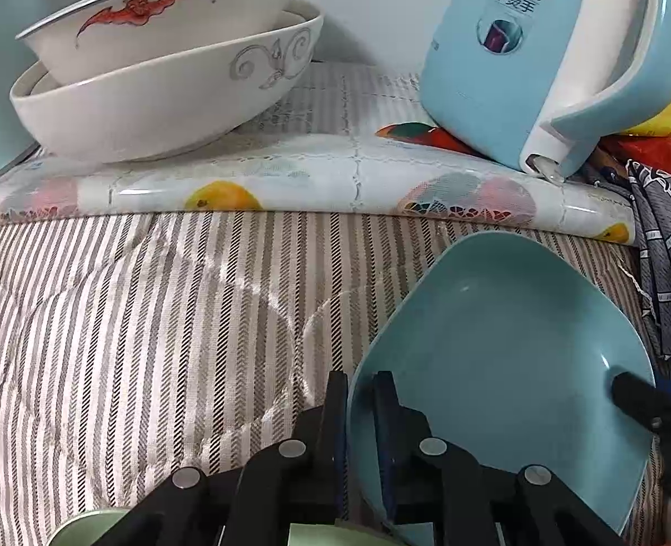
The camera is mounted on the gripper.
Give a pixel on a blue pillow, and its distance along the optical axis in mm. I don't see a blue pillow.
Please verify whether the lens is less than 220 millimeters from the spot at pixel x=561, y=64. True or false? true
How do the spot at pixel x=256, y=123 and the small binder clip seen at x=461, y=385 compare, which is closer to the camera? I don't see the small binder clip anywhere in the frame.
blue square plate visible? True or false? true
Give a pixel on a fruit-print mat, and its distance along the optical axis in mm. x=306, y=181, 154 millimeters
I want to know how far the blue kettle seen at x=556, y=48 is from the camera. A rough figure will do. The blue kettle seen at x=556, y=48 appears at a camera distance of 127 millimeters.
